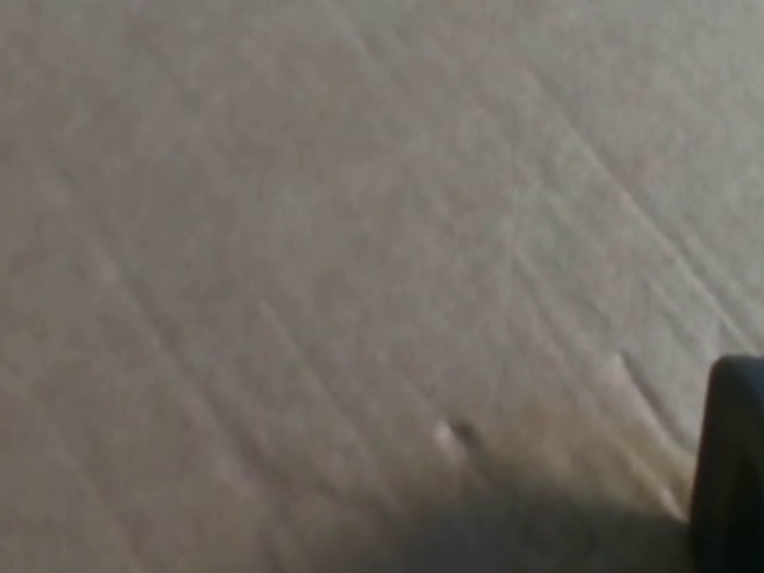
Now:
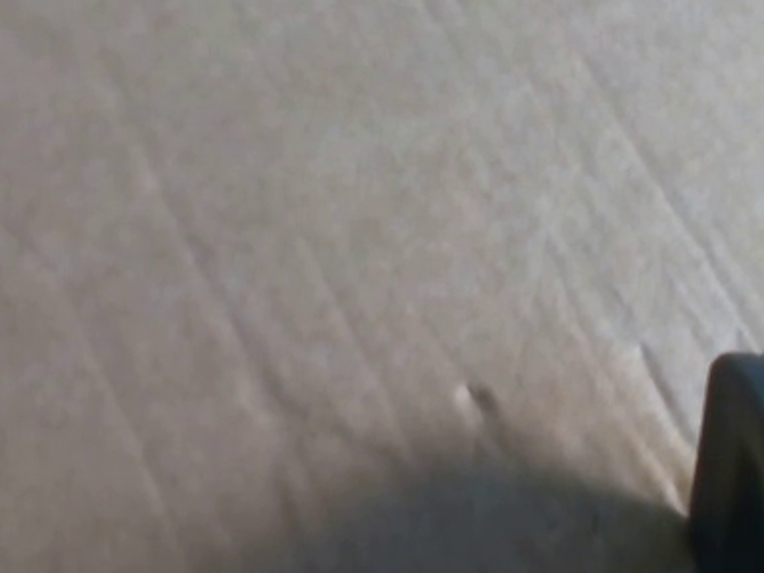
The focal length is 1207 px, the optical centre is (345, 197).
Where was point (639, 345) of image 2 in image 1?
[619, 353]
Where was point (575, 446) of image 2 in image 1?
[564, 466]
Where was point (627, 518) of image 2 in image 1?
[625, 533]
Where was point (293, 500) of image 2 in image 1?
[283, 566]
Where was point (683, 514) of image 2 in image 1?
[682, 519]
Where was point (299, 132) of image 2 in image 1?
[251, 195]
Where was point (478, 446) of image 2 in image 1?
[464, 482]
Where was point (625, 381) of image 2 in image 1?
[609, 393]
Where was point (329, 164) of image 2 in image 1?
[284, 222]
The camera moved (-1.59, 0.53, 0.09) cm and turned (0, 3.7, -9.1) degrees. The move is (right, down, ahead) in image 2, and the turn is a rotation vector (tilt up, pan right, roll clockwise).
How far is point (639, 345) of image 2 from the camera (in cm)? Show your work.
Match in image 1: (619, 353)
Lens distortion: small
Corrected for the turn = (619, 353) rotated by (0, -3.7, 9.1) degrees = (511, 386)
Shift in x = 511 − 639 = -128 px
Pixels from centre = 511 − 345 = 166 px
Depth = (focal length × move right − pixels from centre × move ahead) / shift = (1207 × (-1.59) − 166 × 0.09) / (-128) = (-1919.13 − 14.94) / (-128) = -1934.07 / (-128) = 15.1 cm
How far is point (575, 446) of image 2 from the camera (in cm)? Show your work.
Match in image 1: (564, 466)
Lens distortion: small
Corrected for the turn = (564, 466) rotated by (0, -3.7, 9.1) degrees = (440, 489)
Shift in x = 440 − 575 = -135 px
Pixels from centre = 440 − 345 = 95 px
Depth = (focal length × move right − pixels from centre × move ahead) / shift = (1207 × (-1.59) − 95 × 0.09) / (-135) = (-1919.13 − 8.55) / (-135) = -1927.68 / (-135) = 14.3 cm
